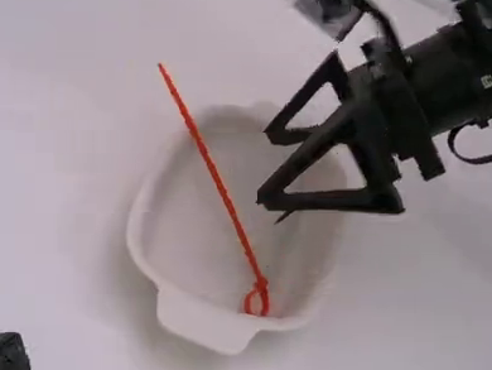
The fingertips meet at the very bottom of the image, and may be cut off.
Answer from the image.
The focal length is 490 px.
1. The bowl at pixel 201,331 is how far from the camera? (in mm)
Its depth is about 284 millimeters.
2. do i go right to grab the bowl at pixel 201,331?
nope
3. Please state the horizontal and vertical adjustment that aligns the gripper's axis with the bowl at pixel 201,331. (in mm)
The gripper should go 39 millimeters to the left and 132 millimeters down.
